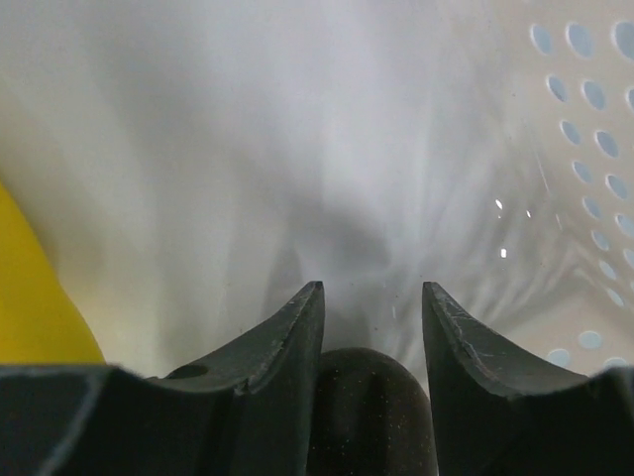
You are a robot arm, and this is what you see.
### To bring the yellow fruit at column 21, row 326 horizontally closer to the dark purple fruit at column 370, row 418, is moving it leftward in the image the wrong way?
yes

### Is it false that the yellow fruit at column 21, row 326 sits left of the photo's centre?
no

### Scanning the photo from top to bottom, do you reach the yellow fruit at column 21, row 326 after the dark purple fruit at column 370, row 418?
no

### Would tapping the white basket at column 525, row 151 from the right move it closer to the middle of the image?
yes

